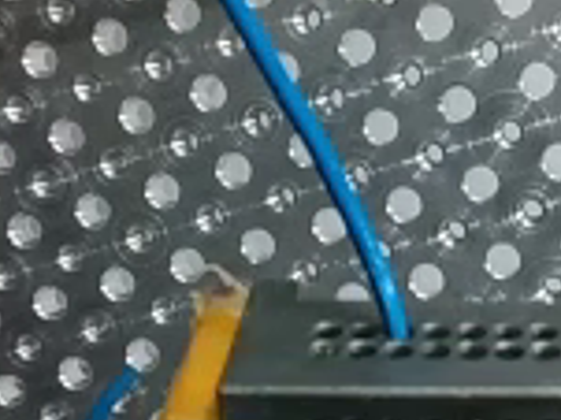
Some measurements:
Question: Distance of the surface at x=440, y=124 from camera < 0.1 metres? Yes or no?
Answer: No.

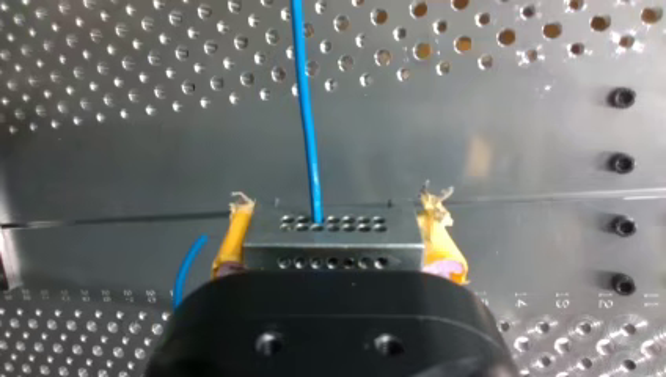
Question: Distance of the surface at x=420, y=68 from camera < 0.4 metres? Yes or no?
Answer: Yes.

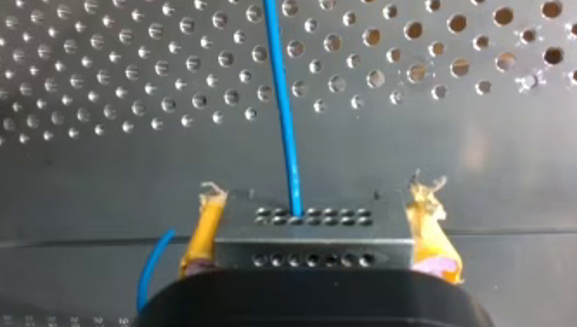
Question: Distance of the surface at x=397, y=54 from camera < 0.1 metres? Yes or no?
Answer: No.

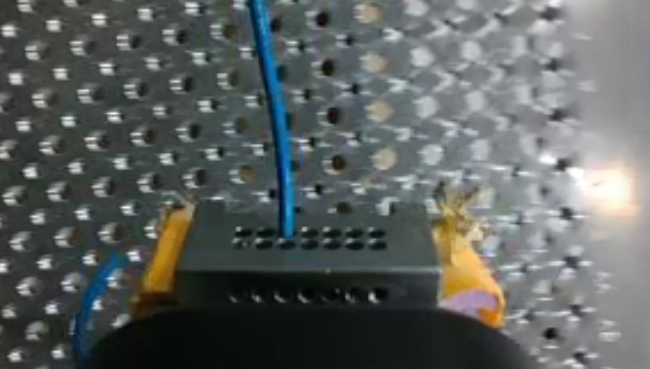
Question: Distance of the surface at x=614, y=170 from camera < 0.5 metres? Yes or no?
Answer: Yes.

